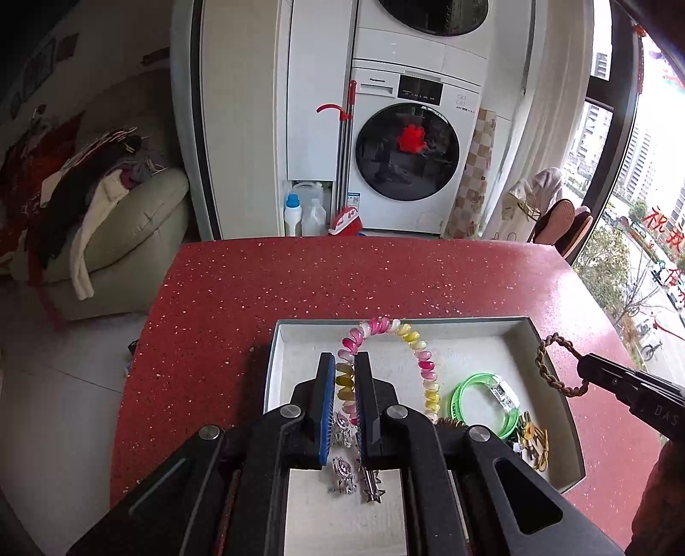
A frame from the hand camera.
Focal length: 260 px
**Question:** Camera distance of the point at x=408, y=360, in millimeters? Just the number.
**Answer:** 257

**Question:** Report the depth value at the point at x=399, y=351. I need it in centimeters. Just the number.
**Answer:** 26.3

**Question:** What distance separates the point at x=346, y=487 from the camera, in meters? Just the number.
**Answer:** 0.165

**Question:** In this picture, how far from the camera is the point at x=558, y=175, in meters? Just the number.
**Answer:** 0.710

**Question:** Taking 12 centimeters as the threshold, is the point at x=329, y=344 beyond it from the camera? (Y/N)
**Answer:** Y

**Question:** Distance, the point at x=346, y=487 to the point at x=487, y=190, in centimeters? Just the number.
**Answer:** 153.7

